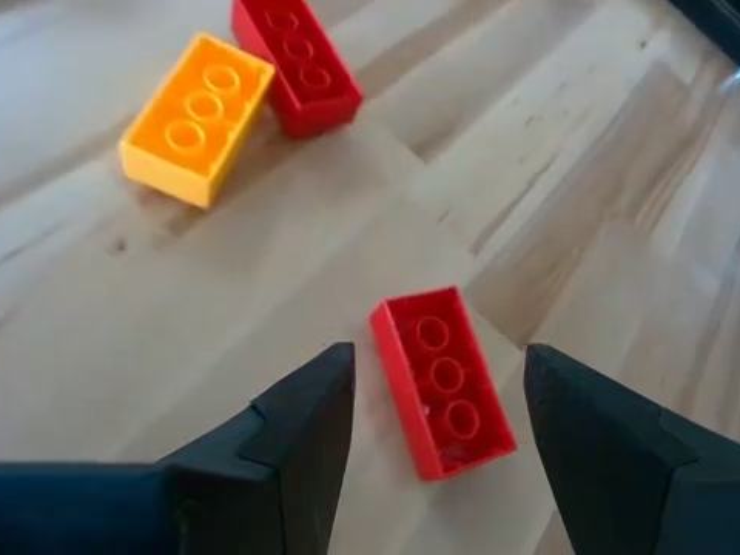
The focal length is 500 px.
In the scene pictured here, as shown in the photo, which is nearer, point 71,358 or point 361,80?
point 71,358

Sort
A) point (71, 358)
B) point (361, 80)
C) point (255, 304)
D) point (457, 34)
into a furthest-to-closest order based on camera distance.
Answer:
point (457, 34)
point (361, 80)
point (255, 304)
point (71, 358)

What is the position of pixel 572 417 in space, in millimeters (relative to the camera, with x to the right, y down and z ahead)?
(35, 24, 83)

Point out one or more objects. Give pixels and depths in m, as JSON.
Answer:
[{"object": "red brick", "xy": [443, 383], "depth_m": 0.181}]

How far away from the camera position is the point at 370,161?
0.23 metres

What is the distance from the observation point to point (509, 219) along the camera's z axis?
24.5cm

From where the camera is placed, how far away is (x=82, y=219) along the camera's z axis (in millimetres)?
183

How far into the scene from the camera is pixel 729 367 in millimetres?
252

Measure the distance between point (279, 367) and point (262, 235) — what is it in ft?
0.18

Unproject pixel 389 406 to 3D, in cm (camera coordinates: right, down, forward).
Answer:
(0.8, 4.9, 18.8)

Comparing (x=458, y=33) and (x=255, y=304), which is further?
(x=458, y=33)

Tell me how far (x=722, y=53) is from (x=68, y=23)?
0.47 metres

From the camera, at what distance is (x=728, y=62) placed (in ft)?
1.29

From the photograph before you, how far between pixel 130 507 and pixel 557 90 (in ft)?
1.07

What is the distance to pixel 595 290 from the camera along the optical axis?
244mm

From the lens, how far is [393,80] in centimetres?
26.0

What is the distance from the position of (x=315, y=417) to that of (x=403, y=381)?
11.0cm

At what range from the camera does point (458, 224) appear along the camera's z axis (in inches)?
9.22
